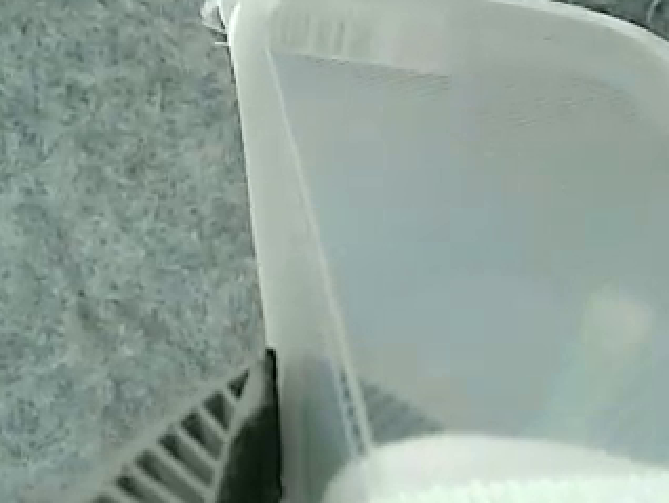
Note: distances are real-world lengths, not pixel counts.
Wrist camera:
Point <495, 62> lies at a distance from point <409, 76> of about 1.0 inches.
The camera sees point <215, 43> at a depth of 10.4 inches.
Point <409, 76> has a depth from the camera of 10.4 inches.
